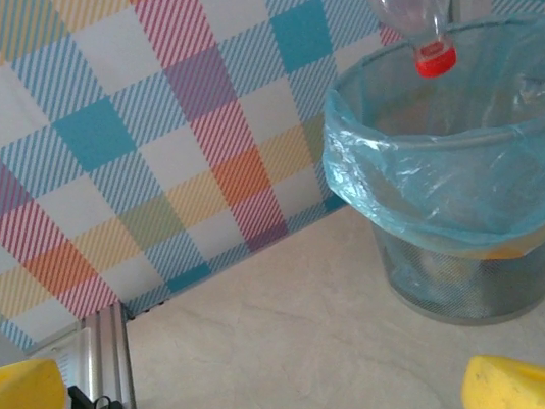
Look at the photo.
Prompt: Quick one: is the bin located at (462, 164) right or left of the gripper in the frame?
(A) left (B) right
Response: (B)

Prompt: Is the straight-line distance from the robot's fingertips to the bottle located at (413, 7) at most 10 inches?
(A) Yes (B) No
Response: (B)

Prompt: In the image, is the bin located at (462, 164) up or down from the bottle?
(A) down (B) up
Response: (A)

